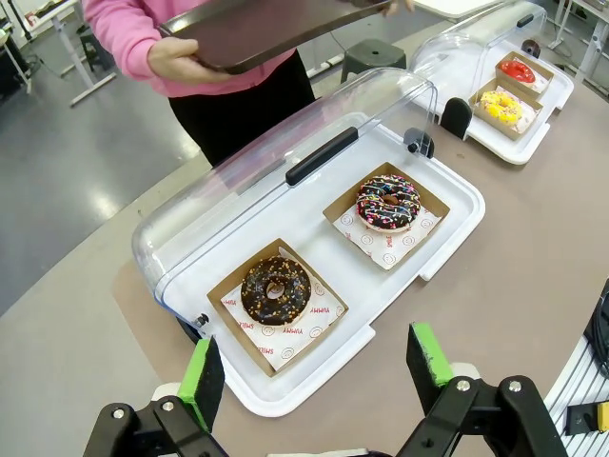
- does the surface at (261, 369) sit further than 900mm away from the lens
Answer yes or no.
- No
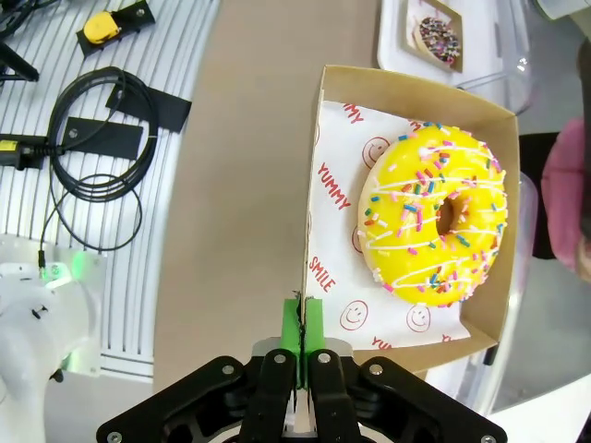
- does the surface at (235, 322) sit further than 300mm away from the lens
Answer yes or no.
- Yes
